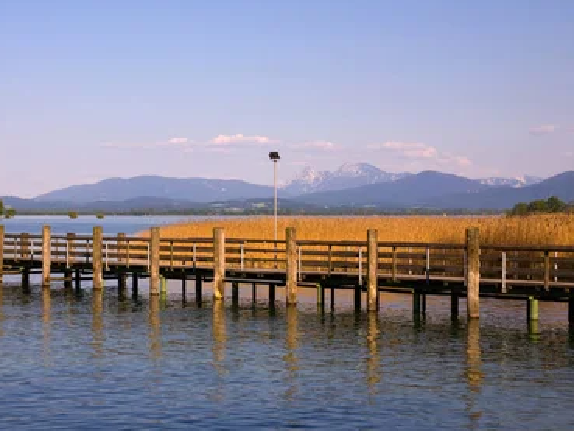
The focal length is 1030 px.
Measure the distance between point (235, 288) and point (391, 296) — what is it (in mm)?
7081

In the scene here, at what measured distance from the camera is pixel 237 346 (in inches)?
1122

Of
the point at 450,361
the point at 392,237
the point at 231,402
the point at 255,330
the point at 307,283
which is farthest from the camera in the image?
the point at 392,237

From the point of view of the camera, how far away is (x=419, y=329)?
109 feet

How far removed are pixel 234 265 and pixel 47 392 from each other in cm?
2164

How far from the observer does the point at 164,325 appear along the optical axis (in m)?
33.4

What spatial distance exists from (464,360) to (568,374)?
291cm

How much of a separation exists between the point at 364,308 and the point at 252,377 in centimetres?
1791

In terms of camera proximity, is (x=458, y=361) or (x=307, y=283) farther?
(x=307, y=283)

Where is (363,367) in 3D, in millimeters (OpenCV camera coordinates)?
(1821, 3652, 24770)

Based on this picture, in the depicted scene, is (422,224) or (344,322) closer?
(344,322)

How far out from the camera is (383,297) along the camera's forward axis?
45.1 metres

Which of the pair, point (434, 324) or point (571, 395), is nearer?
point (571, 395)

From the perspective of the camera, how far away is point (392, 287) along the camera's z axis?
126 ft

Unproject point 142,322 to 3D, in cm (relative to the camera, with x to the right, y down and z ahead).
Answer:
(-485, 360, 3430)

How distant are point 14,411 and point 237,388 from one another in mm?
4904

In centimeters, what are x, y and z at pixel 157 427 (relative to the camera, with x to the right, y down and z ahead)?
(-223, 366, 1765)

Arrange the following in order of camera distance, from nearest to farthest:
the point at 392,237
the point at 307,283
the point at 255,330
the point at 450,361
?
1. the point at 450,361
2. the point at 255,330
3. the point at 307,283
4. the point at 392,237

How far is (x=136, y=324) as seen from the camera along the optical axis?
33.8 metres

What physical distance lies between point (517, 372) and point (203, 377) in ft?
24.1

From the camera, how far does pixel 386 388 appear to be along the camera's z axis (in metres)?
21.9

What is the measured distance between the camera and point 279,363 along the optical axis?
25382mm

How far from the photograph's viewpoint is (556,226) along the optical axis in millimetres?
43670
